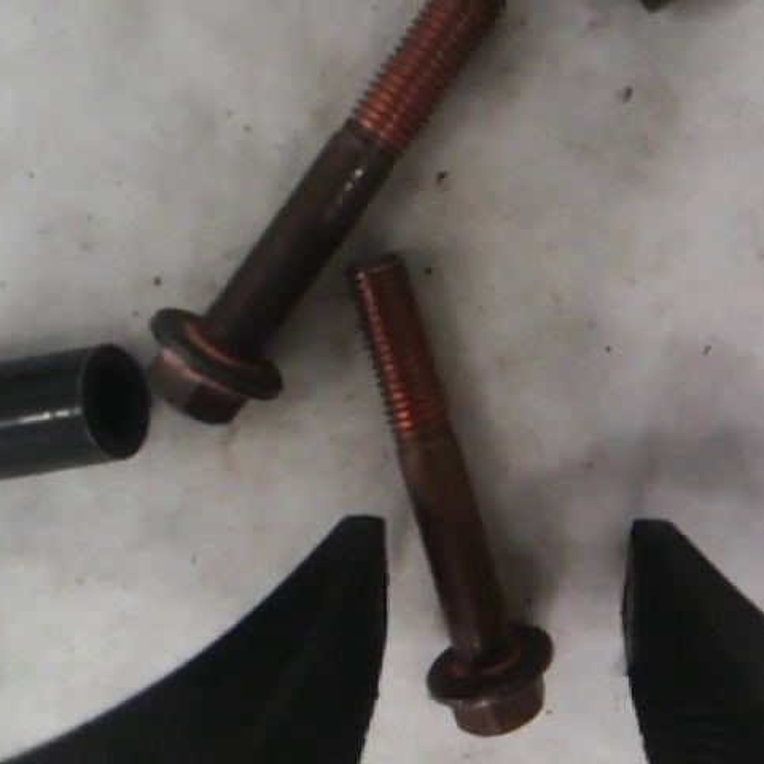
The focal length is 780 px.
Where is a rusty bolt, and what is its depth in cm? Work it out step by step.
Pixel: (449, 524)
Edge pixels: (428, 340), (502, 732)
Size in pixels = √((502 − 428)² + (732 − 340)²) = 399 px
Physical size ≈ 6.0 cm
Distance from the camera = focal length × physical size ÷ size in pixels = 780 × 6.0 ÷ 399 = 11.7 cm
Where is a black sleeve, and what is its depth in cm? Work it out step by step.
Pixel: (59, 411)
Edge pixels: (54, 352), (72, 466)
Size in pixels = √((72 − 54)² + (466 − 352)²) = 115 px
Physical size ≈ 1.7 cm
Distance from the camera = focal length × physical size ÷ size in pixels = 780 × 1.7 ÷ 115 = 11.5 cm
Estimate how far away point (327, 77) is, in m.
0.117
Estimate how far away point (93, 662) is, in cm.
13.9
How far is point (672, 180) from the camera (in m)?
0.117
